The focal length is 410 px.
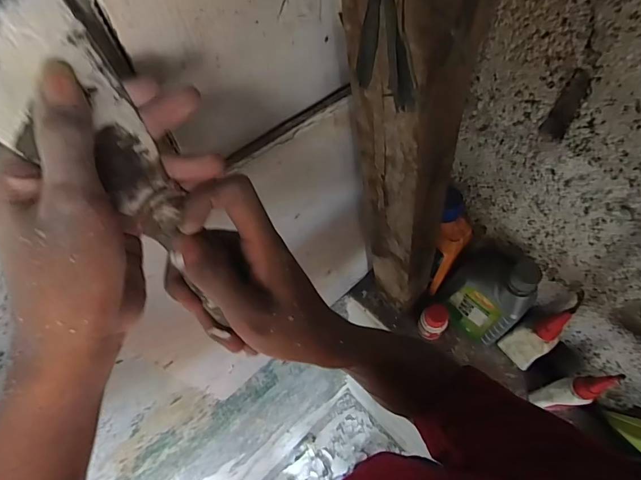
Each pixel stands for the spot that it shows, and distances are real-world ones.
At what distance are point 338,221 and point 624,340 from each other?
14.39 inches

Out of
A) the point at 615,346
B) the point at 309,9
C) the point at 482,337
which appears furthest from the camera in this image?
the point at 482,337

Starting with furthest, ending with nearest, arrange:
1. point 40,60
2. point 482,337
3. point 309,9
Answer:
1. point 482,337
2. point 309,9
3. point 40,60

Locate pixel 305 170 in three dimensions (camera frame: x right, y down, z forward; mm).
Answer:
(-13, -61, 366)

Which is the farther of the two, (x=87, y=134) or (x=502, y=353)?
(x=502, y=353)

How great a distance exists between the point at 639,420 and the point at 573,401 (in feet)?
0.331

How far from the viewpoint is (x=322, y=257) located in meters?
0.529

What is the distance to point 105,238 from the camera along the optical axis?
0.620 feet

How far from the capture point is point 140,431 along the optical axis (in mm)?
518

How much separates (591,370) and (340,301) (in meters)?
0.388

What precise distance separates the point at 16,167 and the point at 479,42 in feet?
1.170

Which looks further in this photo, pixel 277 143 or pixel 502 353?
pixel 502 353

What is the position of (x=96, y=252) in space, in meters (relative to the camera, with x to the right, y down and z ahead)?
(-0.096, 0.005, 0.186)

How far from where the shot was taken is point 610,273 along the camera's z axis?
1.343ft

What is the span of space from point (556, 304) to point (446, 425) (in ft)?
0.862

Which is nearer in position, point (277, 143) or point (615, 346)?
point (277, 143)

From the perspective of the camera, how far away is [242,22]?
23.8 centimetres

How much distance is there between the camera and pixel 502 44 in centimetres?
34.7

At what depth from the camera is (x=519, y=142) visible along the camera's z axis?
401 mm

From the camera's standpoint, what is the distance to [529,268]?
0.479 m

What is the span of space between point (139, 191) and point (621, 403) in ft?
2.172

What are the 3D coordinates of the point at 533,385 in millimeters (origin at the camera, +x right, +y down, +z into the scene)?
(329, 224, 615)

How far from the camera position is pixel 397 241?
44.8 cm
